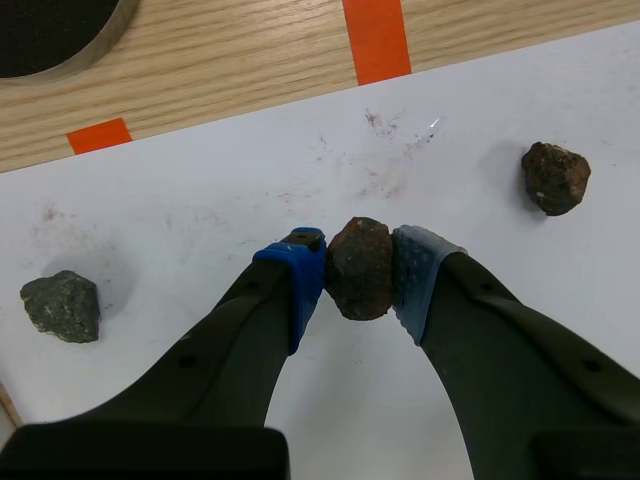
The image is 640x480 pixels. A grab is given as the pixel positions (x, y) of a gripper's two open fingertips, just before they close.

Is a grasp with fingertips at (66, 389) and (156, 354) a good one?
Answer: No

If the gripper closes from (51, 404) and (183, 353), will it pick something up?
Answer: No

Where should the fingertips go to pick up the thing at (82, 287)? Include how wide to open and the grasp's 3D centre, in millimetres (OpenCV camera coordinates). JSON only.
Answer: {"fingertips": [[21, 321], [125, 289]], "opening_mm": 40, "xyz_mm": [-92, 21, 143]}

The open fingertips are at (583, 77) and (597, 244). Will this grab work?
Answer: No

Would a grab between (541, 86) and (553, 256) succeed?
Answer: Yes

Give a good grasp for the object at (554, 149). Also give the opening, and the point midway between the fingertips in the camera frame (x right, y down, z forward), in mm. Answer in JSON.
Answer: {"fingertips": [[500, 180], [593, 176]], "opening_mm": 40, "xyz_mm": [88, -27, 153]}

